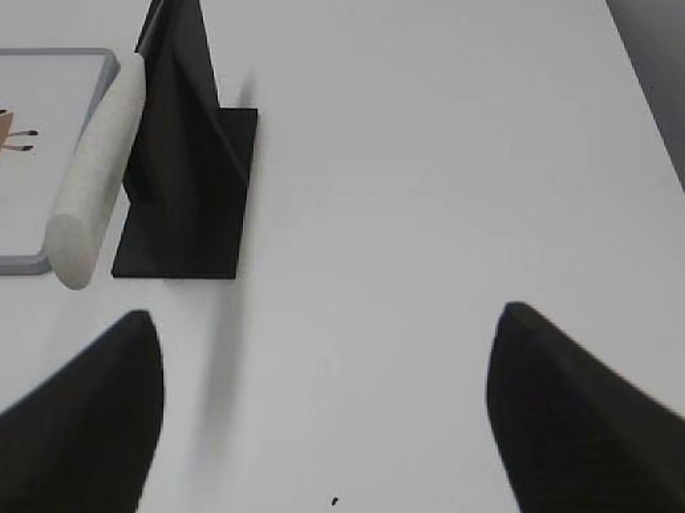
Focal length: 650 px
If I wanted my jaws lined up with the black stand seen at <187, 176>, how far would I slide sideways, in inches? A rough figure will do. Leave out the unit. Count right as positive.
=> -3
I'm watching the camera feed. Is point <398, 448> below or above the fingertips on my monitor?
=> below
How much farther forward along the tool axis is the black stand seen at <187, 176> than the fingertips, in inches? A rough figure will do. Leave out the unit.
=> 11
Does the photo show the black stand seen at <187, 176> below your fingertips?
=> no
